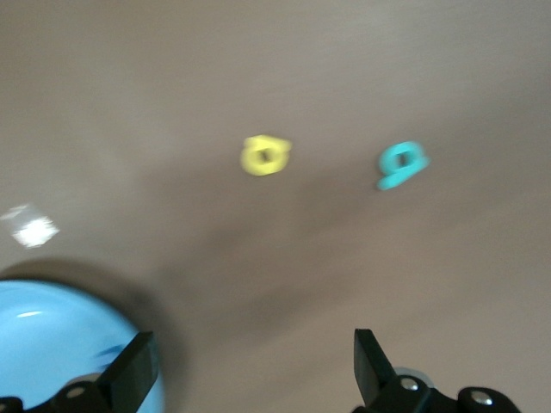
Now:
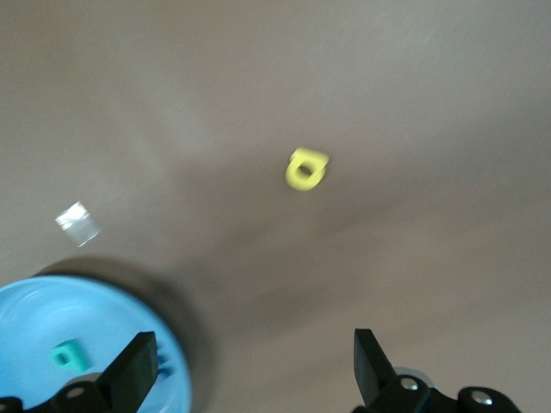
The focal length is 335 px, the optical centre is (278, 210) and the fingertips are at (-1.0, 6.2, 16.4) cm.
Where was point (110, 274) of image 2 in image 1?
[72, 278]
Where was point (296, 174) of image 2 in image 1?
[254, 160]
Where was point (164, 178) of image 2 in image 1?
[122, 181]
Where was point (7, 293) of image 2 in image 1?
out of view
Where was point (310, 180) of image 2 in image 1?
[271, 166]
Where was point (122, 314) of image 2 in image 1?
[89, 322]
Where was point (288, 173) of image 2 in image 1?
[243, 159]
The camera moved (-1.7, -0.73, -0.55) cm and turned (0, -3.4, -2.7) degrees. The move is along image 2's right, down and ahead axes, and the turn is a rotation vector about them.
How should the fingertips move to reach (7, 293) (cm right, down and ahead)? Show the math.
Match in image 1: out of view, so can't triangulate
Depth ≈ 27.0 cm
Right of the camera ≈ -22.1 cm
Down from the camera ≈ 6.8 cm
Offset = (right, down, depth) - fingertips = (-22.1, 6.8, 27.0) - (-1.0, 6.2, 16.4) = (-21.1, 0.6, 10.6) cm
Between the fingers? no
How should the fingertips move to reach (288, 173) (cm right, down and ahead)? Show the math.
Match in image 1: (243, 159)
Lens distortion: small
With the camera's turn undone = (243, 159) rotated by (0, 3.4, 2.7) degrees = (265, 158)
Disparity in x = 265 - 288 = -23 px
Pixels from centre = 265 - 278 = -13 px
Depth = (focal length * move right - pixels from centre * move ahead) / disparity = (335 * (-1.7) - (-13) * (-0.55)) / (-23) = (-569.5 - 7.15) / (-23) = -576.65 / (-23) = 25.1 cm
Right of the camera = (x - centre x) * depth / focal length = (288 - 278) * 25.1 / 335 = 0.7 cm
Down from the camera = (y - centre y) * depth / focal length = (173 - 210) * 25.1 / 335 = -2.8 cm
Offset = (right, down, depth) - fingertips = (0.7, -2.8, 25.1) - (-1.0, 6.2, 16.4) = (1.7, -9.0, 8.7) cm
Between the fingers? no
